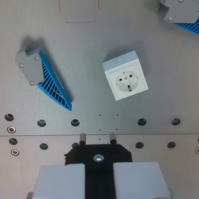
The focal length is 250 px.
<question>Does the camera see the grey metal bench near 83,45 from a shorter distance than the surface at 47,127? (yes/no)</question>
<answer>yes</answer>
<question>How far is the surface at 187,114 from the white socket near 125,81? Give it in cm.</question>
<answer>My estimate is 16.6 centimeters.</answer>
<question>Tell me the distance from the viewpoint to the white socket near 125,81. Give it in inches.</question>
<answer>About 17.6 inches from the camera.</answer>
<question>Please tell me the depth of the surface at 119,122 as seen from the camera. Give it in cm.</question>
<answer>I'd estimate 52.5 centimeters.</answer>
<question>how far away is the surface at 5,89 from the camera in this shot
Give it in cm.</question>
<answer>Estimated at 48.1 centimeters.</answer>
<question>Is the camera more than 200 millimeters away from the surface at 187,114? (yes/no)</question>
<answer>yes</answer>
